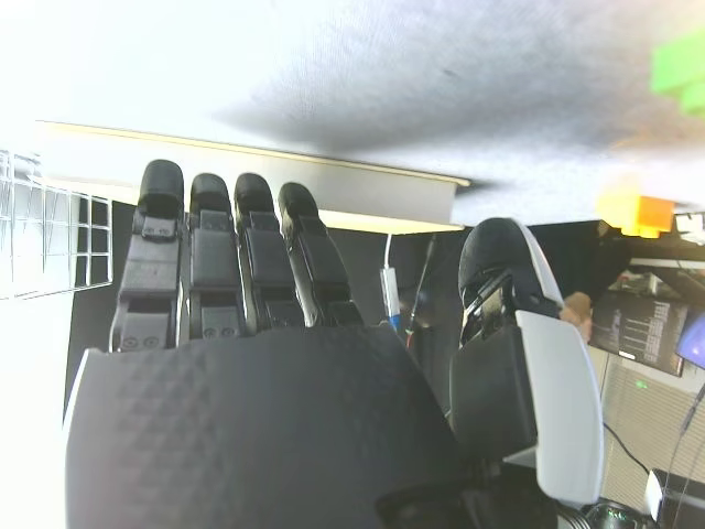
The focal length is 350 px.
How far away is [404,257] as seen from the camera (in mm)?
891

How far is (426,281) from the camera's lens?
934 mm

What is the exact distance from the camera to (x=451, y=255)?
3.079ft

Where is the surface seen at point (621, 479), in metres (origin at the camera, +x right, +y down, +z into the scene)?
(1.430, 1.043, 1.786)

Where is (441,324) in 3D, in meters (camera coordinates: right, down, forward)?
(0.242, 0.111, 0.981)

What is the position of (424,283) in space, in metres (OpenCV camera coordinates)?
(0.187, -0.003, 0.935)

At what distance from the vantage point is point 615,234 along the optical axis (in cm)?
115.0

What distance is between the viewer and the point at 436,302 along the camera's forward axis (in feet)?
3.15

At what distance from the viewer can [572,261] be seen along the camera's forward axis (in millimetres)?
1140

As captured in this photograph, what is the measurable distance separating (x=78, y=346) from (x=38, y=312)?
0.08 m

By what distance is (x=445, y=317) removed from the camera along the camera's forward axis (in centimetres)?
97.9

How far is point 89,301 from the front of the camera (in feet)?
1.58

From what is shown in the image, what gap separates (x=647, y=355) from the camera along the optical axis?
1.56 metres
